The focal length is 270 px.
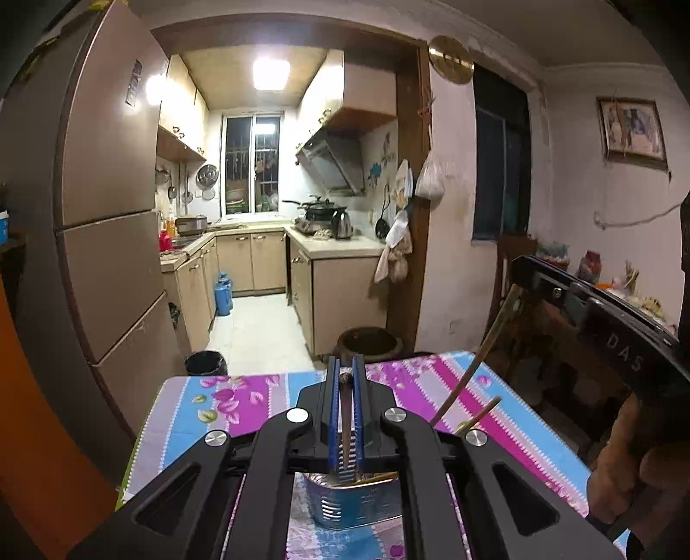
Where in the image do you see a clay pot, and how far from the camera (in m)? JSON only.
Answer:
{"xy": [371, 340], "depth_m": 1.728}

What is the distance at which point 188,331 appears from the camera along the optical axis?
1474mm

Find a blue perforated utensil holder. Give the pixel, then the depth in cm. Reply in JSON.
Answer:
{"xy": [354, 504], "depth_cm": 22.4}

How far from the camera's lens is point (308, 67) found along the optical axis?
170.7 cm

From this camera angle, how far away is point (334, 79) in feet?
4.45

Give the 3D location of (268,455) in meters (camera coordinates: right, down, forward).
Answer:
(-0.020, 0.042, 0.057)

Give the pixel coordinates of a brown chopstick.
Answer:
(345, 431)

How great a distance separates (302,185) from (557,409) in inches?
135.83

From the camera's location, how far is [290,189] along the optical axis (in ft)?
10.46

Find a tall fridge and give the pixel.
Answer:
(99, 216)

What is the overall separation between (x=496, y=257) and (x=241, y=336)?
2138mm

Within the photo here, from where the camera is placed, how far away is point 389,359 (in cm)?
142.2

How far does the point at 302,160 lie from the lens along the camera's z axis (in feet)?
9.68

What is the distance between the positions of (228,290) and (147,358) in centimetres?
191.9

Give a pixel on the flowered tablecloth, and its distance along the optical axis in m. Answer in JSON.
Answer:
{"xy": [242, 405], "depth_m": 0.468}

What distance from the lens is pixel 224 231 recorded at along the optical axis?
8.799 feet

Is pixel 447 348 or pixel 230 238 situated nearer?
pixel 447 348

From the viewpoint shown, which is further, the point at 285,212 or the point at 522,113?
the point at 285,212

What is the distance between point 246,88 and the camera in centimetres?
204.0

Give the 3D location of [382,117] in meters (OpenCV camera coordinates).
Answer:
(0.252, -1.152, 1.453)

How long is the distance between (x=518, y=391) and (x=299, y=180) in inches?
126.49
